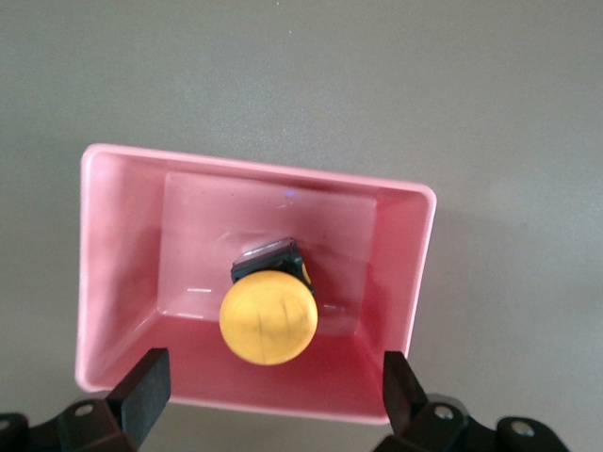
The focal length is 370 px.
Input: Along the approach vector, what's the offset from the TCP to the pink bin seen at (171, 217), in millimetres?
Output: 60 mm
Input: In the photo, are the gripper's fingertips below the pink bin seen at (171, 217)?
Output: yes
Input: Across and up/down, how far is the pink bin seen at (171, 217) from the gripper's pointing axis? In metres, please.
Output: left by 0.067 m, up by 0.059 m
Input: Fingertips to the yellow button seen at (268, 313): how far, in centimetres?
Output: 3.4 cm
